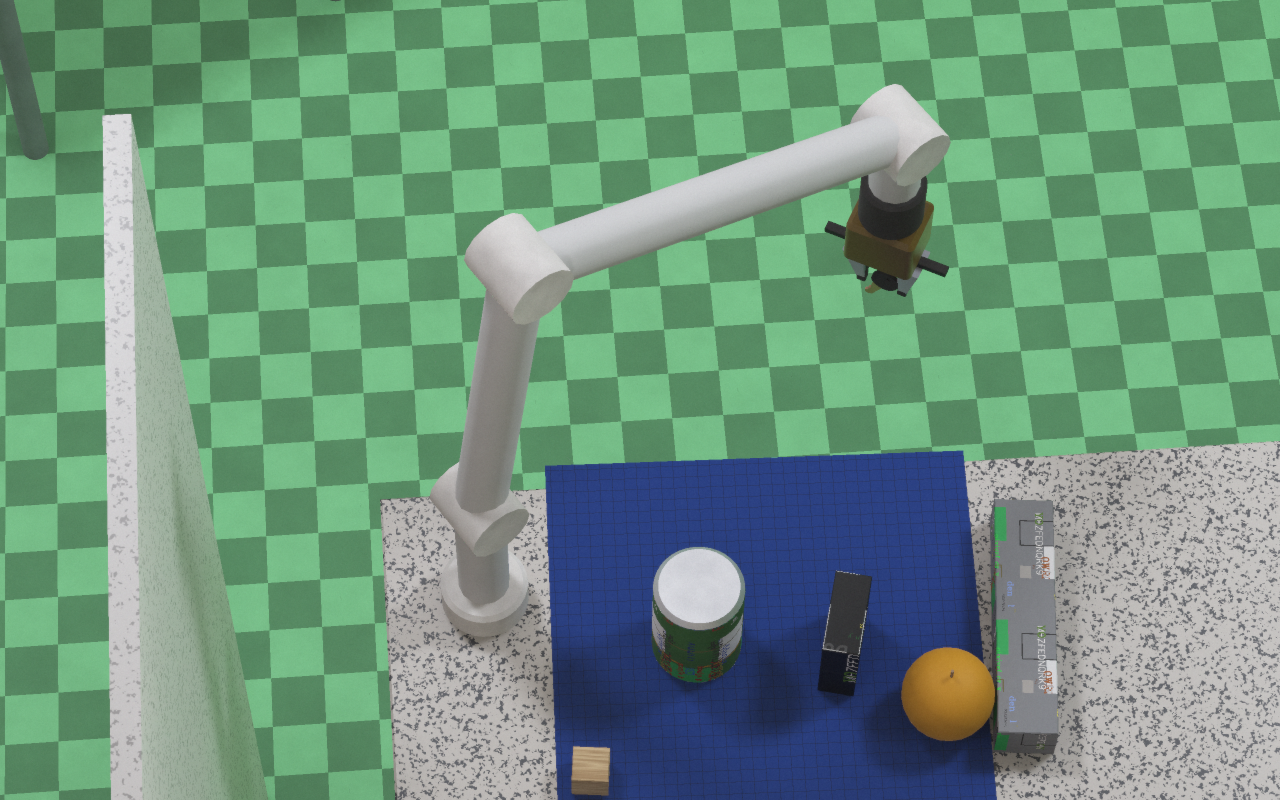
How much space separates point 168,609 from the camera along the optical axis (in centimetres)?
273.9

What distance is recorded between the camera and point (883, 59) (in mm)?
4207

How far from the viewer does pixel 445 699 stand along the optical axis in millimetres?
3129

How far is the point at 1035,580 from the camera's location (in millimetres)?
3140

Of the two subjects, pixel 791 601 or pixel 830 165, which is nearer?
pixel 830 165

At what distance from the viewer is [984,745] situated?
3113mm

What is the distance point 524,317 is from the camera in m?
2.747

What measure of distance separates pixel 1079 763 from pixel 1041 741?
4.3 cm

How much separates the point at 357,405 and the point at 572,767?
99.9cm

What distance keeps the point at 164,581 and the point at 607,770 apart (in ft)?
1.630

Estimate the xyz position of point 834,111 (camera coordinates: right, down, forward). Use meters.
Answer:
(0.213, -0.315, 4.174)

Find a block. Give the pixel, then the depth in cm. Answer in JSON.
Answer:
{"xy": [590, 770], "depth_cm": 306.8}

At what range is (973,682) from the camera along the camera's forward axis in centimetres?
306.7

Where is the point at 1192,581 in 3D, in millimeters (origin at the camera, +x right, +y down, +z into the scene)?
(461, 151, 3186)

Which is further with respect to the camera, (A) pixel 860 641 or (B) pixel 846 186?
(B) pixel 846 186

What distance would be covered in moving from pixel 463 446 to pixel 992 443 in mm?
1155

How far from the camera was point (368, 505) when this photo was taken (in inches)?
155.08

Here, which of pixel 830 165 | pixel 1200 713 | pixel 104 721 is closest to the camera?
pixel 830 165
